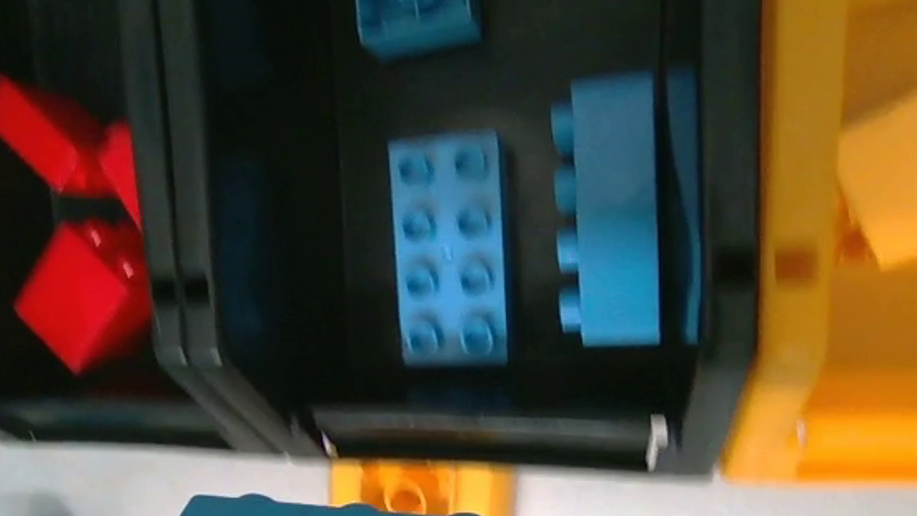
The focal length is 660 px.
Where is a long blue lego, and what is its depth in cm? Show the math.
Position in the image: (604, 129)
Edges: (602, 78), (611, 344)
Apparent span = √((611 - 602)² + (344 - 78)²) = 266 px
Real span ≈ 6.5 cm
Depth = focal length · real span / apparent span = 660 · 6.5 / 266 = 16.1 cm
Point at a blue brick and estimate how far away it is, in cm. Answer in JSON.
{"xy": [416, 4], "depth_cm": 18.0}
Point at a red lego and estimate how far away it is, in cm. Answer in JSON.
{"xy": [84, 300], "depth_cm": 21.7}
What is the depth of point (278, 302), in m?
0.174
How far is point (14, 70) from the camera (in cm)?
23.3
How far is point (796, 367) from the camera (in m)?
0.117
